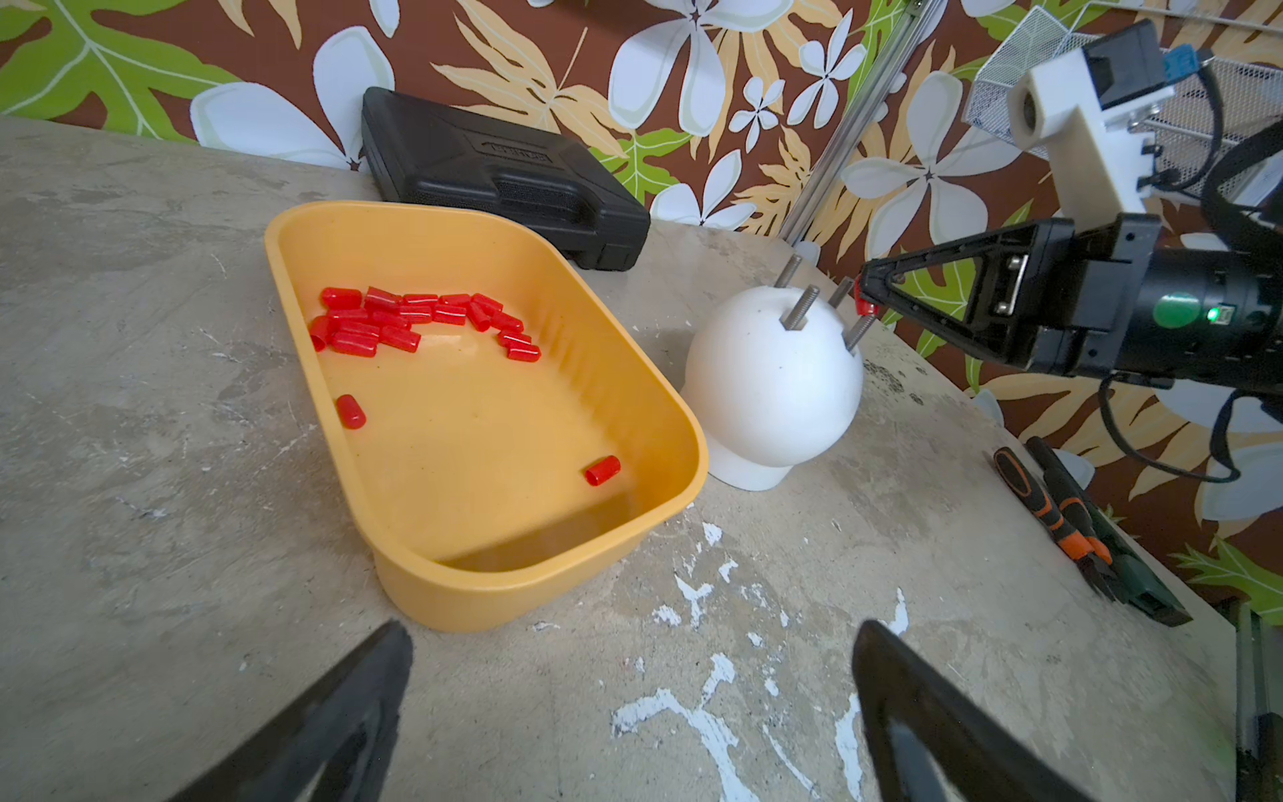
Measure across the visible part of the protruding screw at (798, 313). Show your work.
Real size ≈ 3.1 cm
Edges: (786, 329), (818, 289)
Size in the image = sqrt((818 - 786)^2 + (329 - 289)^2) = 51 px
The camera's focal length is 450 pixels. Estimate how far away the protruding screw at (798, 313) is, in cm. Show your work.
Distance from the camera = focal length * real size / size in the image = 450 * 3.1 / 51 = 27.4 cm
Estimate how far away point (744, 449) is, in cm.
28.6
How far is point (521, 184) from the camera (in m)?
0.397
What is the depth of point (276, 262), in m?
0.208
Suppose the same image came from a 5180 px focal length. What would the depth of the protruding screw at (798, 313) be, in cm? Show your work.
Distance from the camera = focal length * real size / size in the image = 5180 * 3.1 / 51 = 314.9 cm
